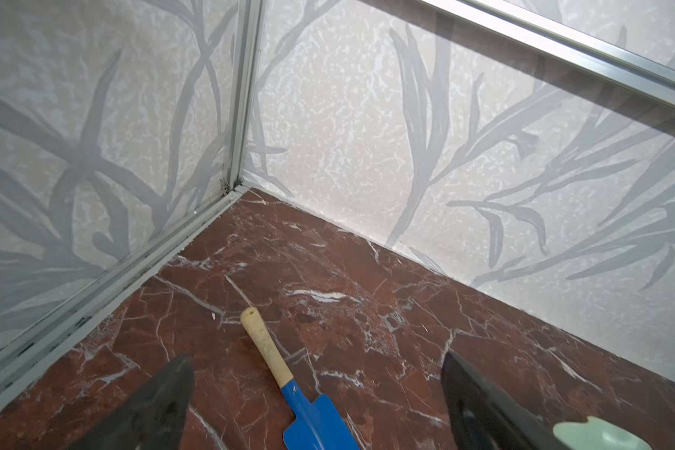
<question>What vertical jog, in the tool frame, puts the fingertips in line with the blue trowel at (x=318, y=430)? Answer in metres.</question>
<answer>0.202 metres down</answer>
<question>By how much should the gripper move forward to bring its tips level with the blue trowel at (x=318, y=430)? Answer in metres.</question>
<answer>About 0.080 metres</answer>
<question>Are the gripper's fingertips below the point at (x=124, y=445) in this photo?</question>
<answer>No</answer>
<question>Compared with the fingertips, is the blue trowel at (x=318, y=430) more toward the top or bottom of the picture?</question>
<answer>Bottom</answer>
